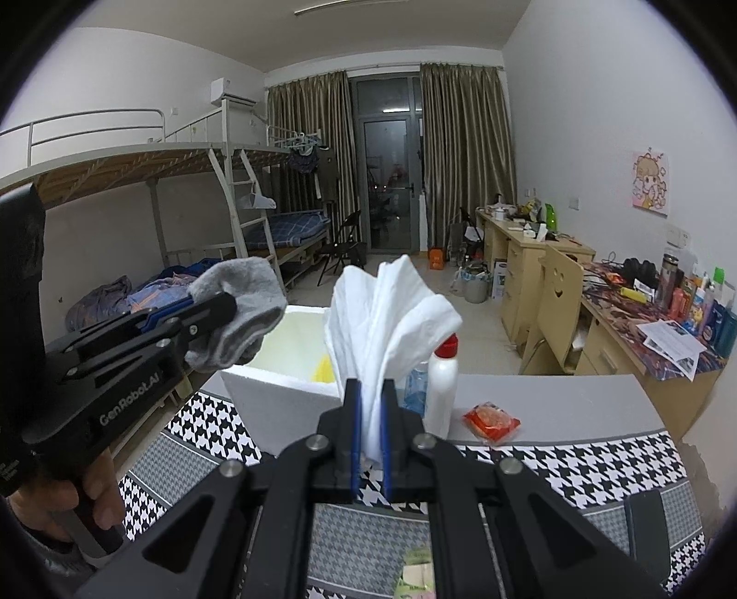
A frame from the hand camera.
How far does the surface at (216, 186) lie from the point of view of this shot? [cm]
About 266 centimeters
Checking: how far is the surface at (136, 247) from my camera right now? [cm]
About 175 centimeters
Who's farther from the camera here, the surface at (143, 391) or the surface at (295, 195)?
The surface at (295, 195)
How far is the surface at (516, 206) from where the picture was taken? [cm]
About 255 centimeters
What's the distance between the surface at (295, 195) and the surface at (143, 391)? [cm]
About 413 centimeters
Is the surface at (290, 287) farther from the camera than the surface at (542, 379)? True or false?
True
